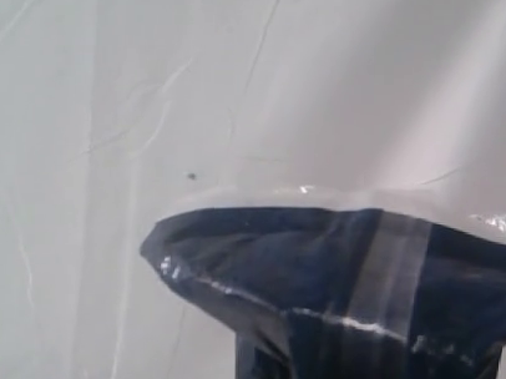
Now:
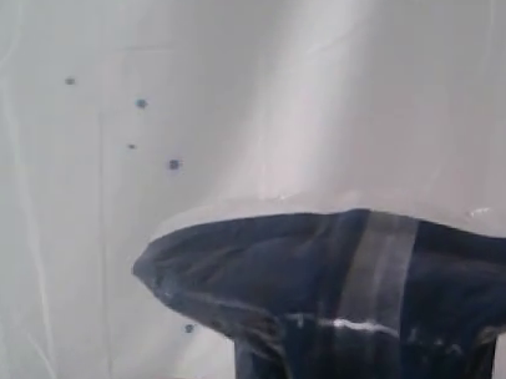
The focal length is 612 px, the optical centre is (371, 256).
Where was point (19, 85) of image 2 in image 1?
[151, 175]
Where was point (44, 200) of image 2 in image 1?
[142, 274]
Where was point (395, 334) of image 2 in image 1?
moved
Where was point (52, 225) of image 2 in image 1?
[143, 297]
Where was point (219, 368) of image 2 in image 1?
out of view
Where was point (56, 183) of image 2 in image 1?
hidden
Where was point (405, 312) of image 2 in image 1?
moved
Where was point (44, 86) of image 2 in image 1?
[171, 180]
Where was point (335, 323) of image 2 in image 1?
moved
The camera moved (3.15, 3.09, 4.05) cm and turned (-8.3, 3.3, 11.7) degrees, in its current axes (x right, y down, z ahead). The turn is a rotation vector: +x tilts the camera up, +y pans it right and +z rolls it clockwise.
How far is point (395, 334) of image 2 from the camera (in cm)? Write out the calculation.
Match in image 1: it moved, so can't triangulate
Estimated depth: about 8.4 cm
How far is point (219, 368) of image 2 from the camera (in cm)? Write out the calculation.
Match in image 1: out of view, so can't triangulate
Estimated depth: about 67.1 cm
